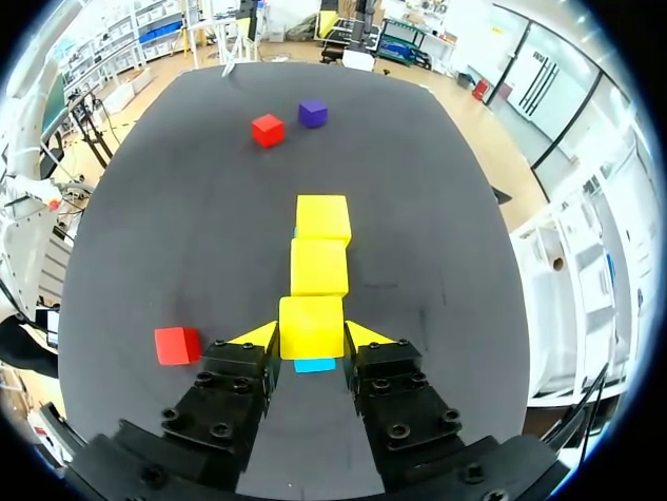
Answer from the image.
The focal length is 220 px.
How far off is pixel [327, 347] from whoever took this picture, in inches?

Approx. 3.8 inches.

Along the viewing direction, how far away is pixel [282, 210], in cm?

Approx. 22.3 centimeters.

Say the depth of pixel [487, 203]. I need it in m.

Approx. 0.287 meters.

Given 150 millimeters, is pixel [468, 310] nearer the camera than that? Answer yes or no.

No.

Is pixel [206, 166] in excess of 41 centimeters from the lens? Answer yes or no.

No.

